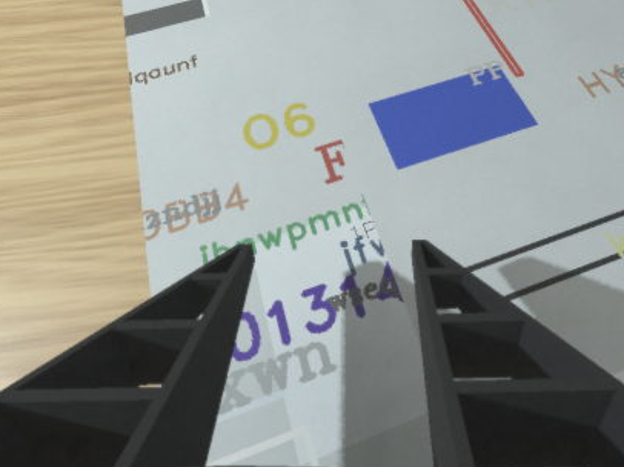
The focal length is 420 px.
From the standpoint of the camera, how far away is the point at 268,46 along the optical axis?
155 mm

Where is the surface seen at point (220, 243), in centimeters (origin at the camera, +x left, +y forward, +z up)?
(2.6, 12.8, -0.2)

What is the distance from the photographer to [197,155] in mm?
141

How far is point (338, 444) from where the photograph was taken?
0.105 m

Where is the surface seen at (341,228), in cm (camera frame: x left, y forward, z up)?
(-0.9, 12.4, 0.2)

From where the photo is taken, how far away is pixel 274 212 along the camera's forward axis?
0.424ft

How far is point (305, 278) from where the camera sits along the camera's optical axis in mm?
120

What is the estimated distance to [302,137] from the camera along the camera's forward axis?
13.8 centimetres

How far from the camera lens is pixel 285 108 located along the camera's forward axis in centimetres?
14.3

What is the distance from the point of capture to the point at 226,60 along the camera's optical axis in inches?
6.11

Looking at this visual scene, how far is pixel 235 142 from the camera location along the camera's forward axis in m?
0.141

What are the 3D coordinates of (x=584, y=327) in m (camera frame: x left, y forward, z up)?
(-0.071, 0.103, -0.024)
